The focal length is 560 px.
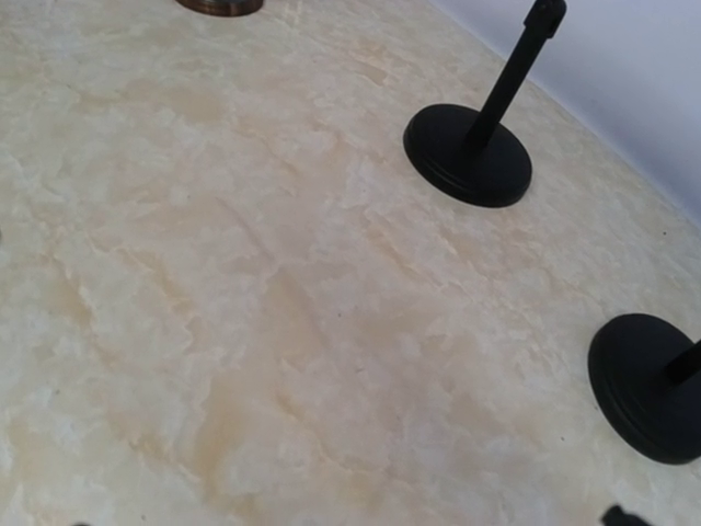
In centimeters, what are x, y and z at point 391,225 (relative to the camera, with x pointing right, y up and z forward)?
(3.2, 2.7, 38.7)

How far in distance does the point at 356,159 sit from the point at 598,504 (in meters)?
0.289

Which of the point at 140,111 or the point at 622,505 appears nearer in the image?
the point at 622,505

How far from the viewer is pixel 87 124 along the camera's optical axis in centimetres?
36.8

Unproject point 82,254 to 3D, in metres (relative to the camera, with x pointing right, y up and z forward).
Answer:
(-0.151, 0.005, 0.305)

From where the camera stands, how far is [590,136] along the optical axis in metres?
0.550

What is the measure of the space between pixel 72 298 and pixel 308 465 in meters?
0.154

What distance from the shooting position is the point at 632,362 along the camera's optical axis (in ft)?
1.141

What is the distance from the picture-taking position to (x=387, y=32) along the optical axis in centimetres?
56.6

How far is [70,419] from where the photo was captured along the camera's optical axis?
0.811ft

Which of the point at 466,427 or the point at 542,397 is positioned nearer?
the point at 466,427

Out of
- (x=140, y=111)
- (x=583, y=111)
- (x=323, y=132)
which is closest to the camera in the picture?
(x=140, y=111)

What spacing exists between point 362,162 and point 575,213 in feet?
0.628

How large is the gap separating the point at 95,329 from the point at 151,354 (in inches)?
1.32

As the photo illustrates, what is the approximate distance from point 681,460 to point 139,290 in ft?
1.157

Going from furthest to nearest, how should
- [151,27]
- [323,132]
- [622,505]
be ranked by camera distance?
[151,27], [323,132], [622,505]

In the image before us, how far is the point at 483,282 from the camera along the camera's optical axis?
377 millimetres

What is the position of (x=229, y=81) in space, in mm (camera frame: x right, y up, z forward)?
(-95, 149, 439)

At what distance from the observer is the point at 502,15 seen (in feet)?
2.034

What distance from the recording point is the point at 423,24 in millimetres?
602

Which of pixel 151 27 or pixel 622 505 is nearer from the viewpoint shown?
pixel 622 505

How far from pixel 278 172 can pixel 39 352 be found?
0.200 metres

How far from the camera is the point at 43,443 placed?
0.775ft
